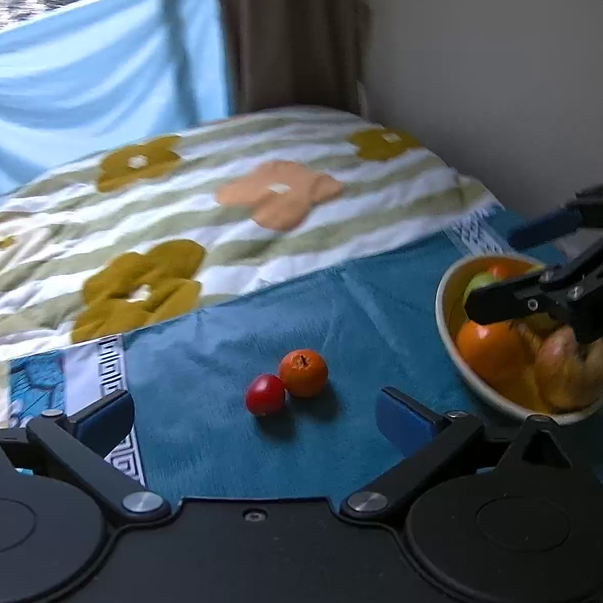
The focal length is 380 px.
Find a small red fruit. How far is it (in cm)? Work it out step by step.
Location: (266, 390)
Opposite edges: (245, 394), (285, 394)
Apparent span = 285 - 245 = 40 px
True span ~ 3.1 cm
Distance from the camera = focal length * true span / apparent span = 380 * 3.1 / 40 = 29.4 cm
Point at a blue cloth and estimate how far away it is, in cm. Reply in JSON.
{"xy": [115, 68], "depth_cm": 117.4}
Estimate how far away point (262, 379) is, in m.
0.293
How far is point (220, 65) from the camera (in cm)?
132.5
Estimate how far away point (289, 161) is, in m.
0.964
